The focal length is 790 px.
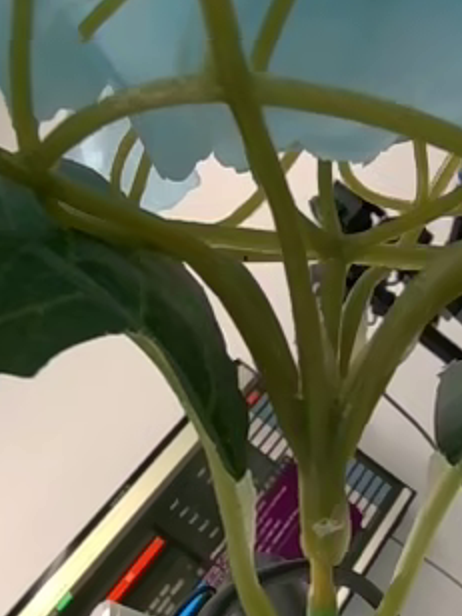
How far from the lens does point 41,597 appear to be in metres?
1.824

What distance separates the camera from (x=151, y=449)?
7.304ft

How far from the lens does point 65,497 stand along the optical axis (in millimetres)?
2180

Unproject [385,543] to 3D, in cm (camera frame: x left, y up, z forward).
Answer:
(-41.5, -63.6, 204.6)

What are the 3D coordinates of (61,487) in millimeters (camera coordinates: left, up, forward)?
(470, -499, 2193)

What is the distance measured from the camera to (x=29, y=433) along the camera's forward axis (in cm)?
224.6

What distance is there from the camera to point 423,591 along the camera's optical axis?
7.006 ft

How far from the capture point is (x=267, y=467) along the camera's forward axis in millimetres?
2084

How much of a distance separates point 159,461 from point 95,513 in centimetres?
21.1

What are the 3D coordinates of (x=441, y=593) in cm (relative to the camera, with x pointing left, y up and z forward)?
(-60.1, -81.9, 213.2)

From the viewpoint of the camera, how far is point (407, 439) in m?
2.254

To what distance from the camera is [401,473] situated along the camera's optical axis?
221.9cm

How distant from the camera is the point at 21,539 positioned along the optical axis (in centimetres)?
211.9
